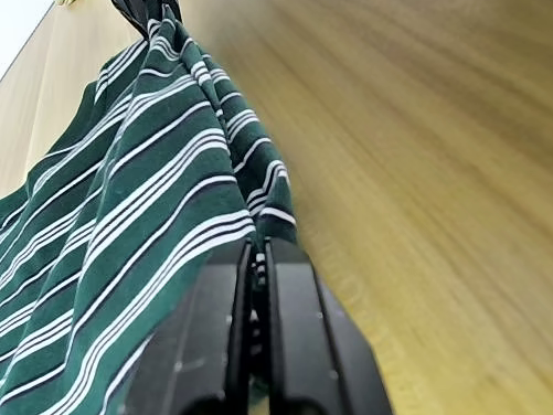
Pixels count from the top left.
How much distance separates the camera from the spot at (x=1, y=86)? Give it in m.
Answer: 0.522 m
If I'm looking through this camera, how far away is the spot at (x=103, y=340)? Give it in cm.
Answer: 11.1 cm
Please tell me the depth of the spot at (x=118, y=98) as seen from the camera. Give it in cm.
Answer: 22.6 cm
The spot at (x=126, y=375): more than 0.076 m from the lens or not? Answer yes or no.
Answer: Yes
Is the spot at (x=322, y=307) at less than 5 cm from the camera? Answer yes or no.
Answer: No
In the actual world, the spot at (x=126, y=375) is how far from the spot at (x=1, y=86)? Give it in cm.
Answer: 63.8 cm
